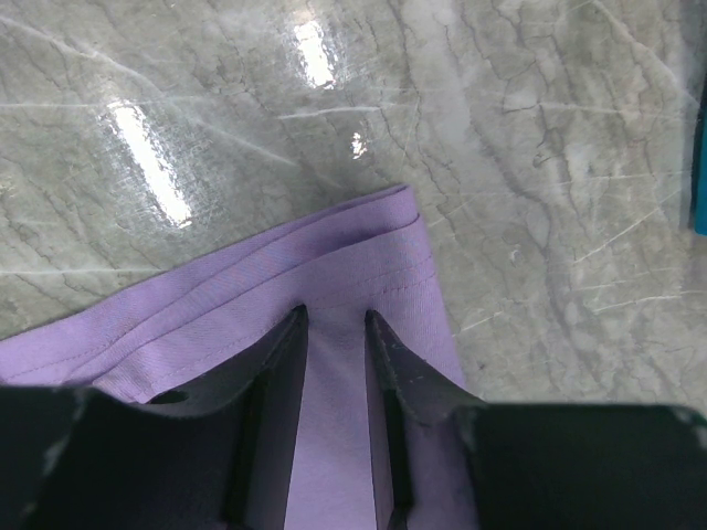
- How far from the camera would you say the spot at pixel (515, 338) is?
- Roughly 0.165 m.
- Could you estimate how far the spot at pixel (671, 390) is from the camera?
- Roughly 0.181 m.
- I'd like the distance from the camera to the spot at pixel (138, 417).
- Roughly 0.041 m.
- How far is the spot at pixel (336, 142) from where the picture was taken?
- Roughly 0.136 m.
- How far is the spot at pixel (327, 18) from me, looking through this camera?
- Roughly 0.125 m.
